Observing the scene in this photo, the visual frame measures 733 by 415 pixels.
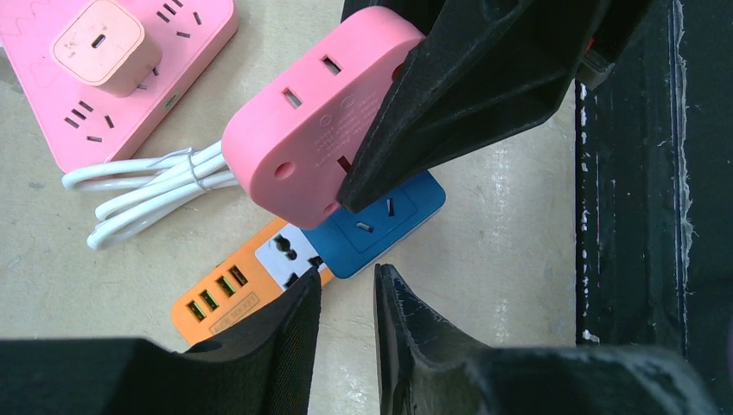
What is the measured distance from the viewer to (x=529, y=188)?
0.249 m

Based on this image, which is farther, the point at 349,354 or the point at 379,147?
the point at 349,354

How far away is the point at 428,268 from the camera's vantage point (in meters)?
0.245

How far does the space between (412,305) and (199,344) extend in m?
0.053

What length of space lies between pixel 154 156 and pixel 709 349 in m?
0.382

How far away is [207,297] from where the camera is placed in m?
0.218

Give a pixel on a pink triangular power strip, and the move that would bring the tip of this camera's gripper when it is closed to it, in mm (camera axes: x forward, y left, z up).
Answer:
(165,96), offset (84, 123, 96)

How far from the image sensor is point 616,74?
252 millimetres

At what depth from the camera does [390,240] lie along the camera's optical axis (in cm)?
15.4

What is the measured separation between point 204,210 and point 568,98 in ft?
0.856

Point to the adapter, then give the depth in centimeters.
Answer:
(303,130), 9.1 centimeters

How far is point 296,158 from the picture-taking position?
0.097 m

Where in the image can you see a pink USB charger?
(98, 41)

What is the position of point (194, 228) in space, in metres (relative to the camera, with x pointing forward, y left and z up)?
(0.249, 0.120, -0.012)

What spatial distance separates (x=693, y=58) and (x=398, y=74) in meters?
0.268

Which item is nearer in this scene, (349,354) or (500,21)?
(500,21)

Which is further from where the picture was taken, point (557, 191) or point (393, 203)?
point (557, 191)

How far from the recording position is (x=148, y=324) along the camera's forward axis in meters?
0.243

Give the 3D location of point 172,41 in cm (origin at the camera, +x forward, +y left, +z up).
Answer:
(22.8, 12.4, 10.5)

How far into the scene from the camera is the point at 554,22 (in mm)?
97
